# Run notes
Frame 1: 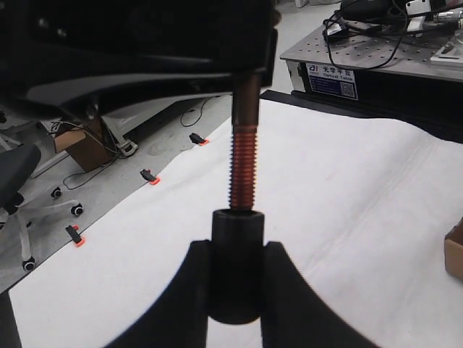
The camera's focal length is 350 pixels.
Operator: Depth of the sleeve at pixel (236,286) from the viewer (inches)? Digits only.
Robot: 4.1
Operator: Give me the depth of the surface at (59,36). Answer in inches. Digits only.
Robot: 3.5
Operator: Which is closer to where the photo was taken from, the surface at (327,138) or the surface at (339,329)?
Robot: surface at (339,329)
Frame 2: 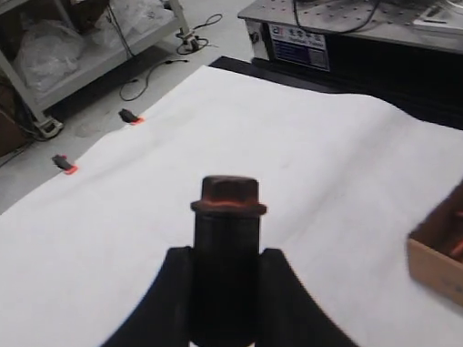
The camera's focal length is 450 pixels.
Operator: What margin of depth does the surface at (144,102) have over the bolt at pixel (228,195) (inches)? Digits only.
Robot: 89.7
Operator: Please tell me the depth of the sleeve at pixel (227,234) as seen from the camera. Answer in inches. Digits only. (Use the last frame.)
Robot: 4.3
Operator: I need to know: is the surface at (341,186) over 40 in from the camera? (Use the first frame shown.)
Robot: No.
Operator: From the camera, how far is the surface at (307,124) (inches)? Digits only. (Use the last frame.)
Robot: 23.1
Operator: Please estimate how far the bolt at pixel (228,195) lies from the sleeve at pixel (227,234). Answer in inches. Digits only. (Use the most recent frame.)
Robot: 0.4
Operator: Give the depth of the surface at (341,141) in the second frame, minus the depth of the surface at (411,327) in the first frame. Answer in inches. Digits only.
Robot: 7.9
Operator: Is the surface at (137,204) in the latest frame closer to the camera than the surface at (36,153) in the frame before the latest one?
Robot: Yes.
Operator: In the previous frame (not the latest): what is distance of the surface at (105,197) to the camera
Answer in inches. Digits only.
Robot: 86.4
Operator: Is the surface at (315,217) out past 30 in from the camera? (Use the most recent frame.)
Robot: No.
